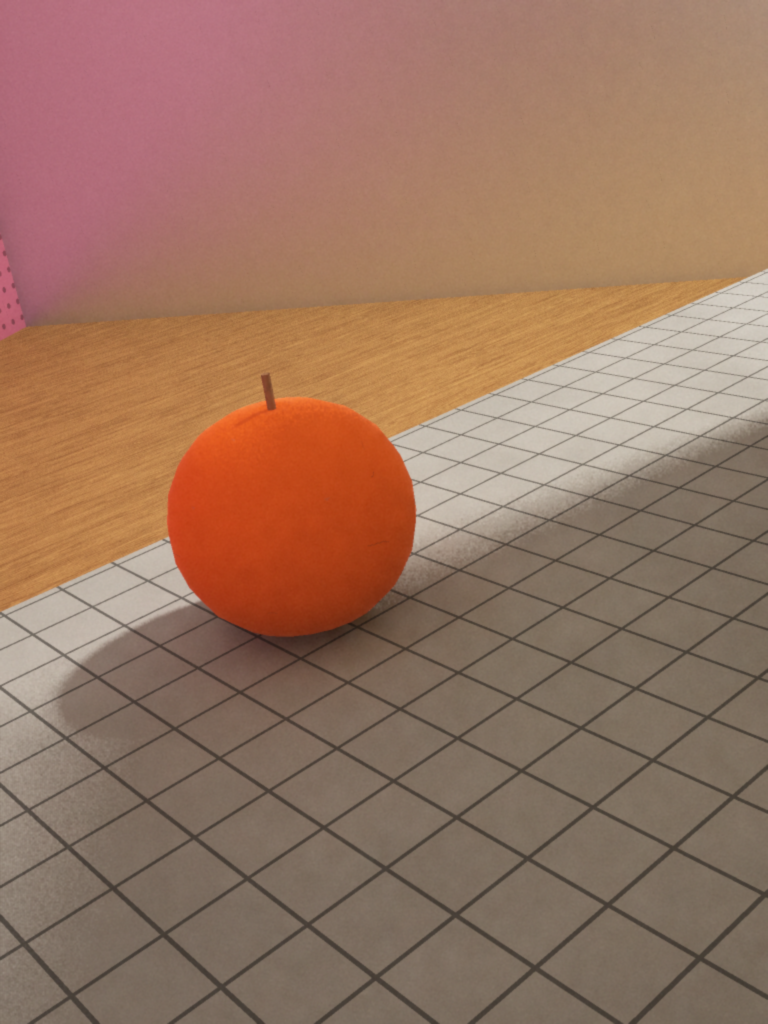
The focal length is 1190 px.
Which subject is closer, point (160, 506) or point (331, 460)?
point (331, 460)

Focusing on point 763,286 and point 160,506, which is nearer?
point 763,286

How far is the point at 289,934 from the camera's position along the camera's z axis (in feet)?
0.767

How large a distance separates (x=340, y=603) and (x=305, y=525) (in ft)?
0.085

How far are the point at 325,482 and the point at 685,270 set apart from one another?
3.070 meters

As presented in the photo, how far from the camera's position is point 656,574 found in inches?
13.60

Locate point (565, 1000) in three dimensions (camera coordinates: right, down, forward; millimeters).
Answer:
(32, 86, 209)

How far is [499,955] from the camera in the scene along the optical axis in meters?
0.221

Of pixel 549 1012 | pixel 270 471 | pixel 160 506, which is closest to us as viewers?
pixel 549 1012

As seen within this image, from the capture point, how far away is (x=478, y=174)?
324.3 cm

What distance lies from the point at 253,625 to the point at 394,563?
0.138ft

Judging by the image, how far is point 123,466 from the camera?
2.506 m

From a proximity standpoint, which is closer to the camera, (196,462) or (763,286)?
(196,462)

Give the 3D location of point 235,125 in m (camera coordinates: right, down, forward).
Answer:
(-0.423, -1.100, 3.380)

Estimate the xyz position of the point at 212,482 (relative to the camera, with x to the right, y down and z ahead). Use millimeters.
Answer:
(-45, -8, 312)

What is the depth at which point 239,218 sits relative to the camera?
3.498 meters

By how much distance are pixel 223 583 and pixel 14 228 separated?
370.6cm

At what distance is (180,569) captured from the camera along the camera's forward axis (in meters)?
0.330

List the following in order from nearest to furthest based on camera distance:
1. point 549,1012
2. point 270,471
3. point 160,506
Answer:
point 549,1012 < point 270,471 < point 160,506

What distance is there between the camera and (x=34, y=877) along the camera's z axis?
0.856 feet

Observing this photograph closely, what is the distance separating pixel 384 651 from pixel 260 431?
0.228 feet

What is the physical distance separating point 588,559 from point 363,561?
0.082m

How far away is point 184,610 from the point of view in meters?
0.368
